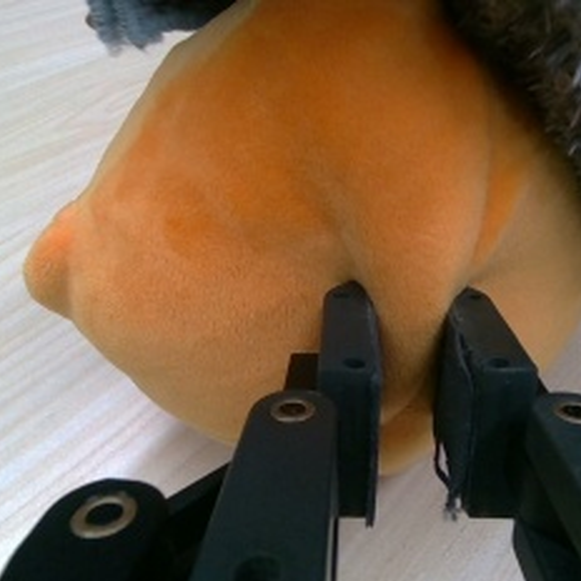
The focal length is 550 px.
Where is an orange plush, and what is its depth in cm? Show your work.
Position in the image: (326, 156)
Endpoints: (179, 416), (482, 66)
Span in pixels = √((482 - 179)² + (416 - 66)²) = 463 px
Real span ≈ 9.5 cm
Distance = focal length · real span / span in pixels = 550 · 9.5 / 463 = 11.3 cm
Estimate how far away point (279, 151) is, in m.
0.109
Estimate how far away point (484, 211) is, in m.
0.093
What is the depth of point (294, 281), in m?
0.099
